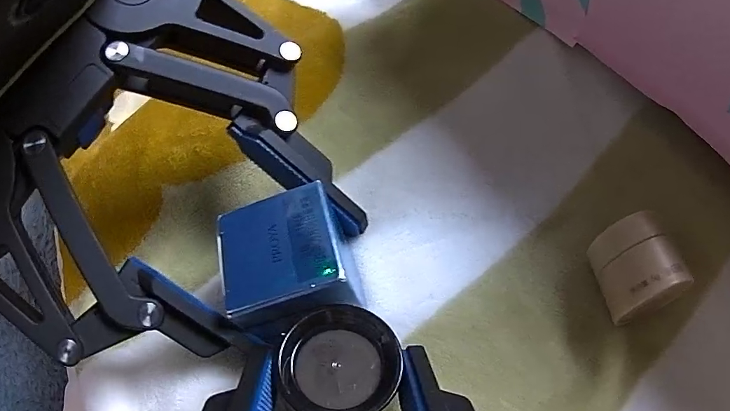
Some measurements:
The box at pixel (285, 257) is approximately 0.036 m in width.
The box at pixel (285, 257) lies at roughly 0.115 m from the camera.
